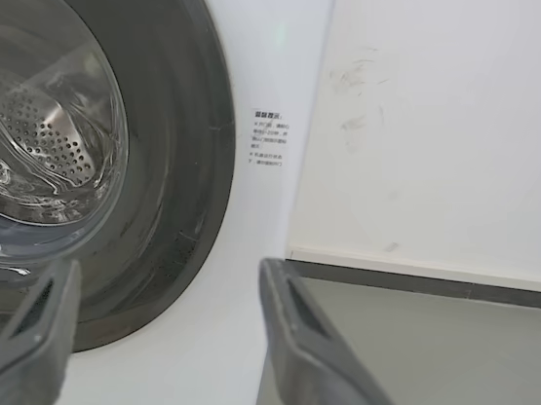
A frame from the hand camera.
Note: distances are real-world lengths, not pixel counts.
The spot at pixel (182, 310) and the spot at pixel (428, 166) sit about 71.3 cm from each other.
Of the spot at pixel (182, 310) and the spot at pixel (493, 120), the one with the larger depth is the spot at pixel (493, 120).
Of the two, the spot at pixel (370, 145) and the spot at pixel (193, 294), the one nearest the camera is the spot at pixel (193, 294).
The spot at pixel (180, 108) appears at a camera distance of 38.1 cm.
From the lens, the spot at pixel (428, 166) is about 106.1 cm away.
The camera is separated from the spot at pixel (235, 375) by 53.6 cm.
